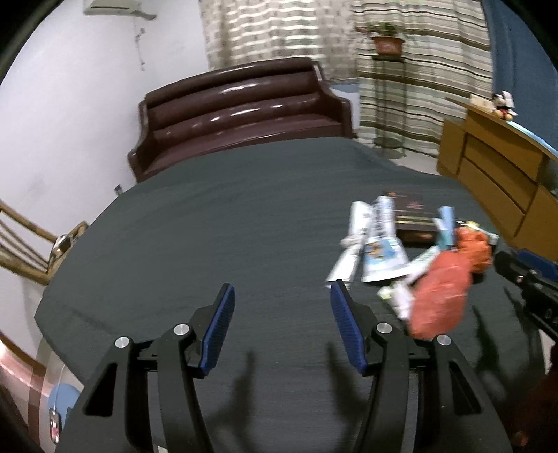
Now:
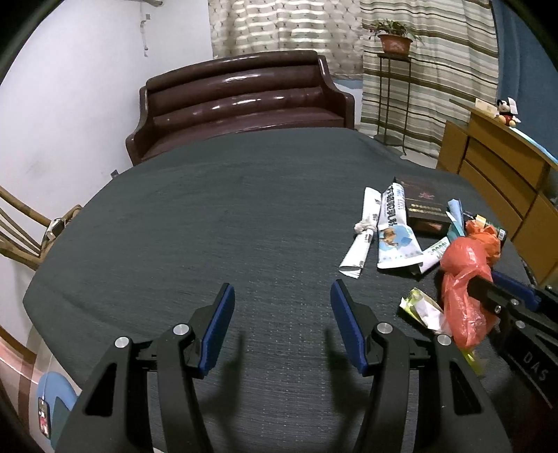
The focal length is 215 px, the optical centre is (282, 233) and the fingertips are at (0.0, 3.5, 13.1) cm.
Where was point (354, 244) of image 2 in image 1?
[342, 259]
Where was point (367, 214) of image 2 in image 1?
[355, 228]
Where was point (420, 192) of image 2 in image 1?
[409, 203]
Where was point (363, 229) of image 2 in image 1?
[351, 244]
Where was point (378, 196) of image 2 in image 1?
[366, 209]
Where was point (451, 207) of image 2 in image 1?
[442, 215]
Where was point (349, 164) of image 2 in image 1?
[343, 176]
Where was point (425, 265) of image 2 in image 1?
[412, 276]
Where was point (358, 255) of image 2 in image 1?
[347, 269]
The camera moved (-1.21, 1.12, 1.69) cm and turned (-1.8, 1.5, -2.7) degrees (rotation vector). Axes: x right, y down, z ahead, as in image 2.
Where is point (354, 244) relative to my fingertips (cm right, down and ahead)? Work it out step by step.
Same point in image 1: (342, 259)
Lens distortion: small
Corrected for the turn = (342, 259) rotated by (1.8, -1.5, 2.7) degrees = (335, 255)
Shift in x = 335 − 354 = -19 px
Pixels from centre = 335 − 282 = 53 px
Depth = (focal length × move right − pixels from centre × move ahead) / shift = (215 × (-1.21) − 53 × 1.69) / (-19) = (-260.15 − 89.57) / (-19) = -349.72 / (-19) = 18.4 cm
Right of the camera ≈ 6.4 cm
Down from the camera ≈ 1.0 cm
From the fingertips = (right, down, depth) − fingertips = (6.4, 1.0, 18.4) − (0.0, 3.5, 13.1) = (6.4, -2.5, 5.3) cm
Between the fingers? no
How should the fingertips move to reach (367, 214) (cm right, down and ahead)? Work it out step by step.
Same point in image 1: (355, 228)
Lens distortion: small
Corrected for the turn = (355, 228) rotated by (1.8, -1.5, 2.7) degrees = (349, 225)
Shift in x = 349 − 367 = -18 px
Pixels from centre = 349 − 282 = 67 px
Depth = (focal length × move right − pixels from centre × move ahead) / shift = (215 × (-1.21) − 67 × 1.69) / (-18) = (-260.15 − 113.23) / (-18) = -373.38 / (-18) = 20.7 cm
Right of the camera ≈ 8.6 cm
Down from the camera ≈ -2.0 cm
From the fingertips = (right, down, depth) − fingertips = (8.6, -2.0, 20.7) − (0.0, 3.5, 13.1) = (8.6, -5.5, 7.6) cm
Between the fingers? no
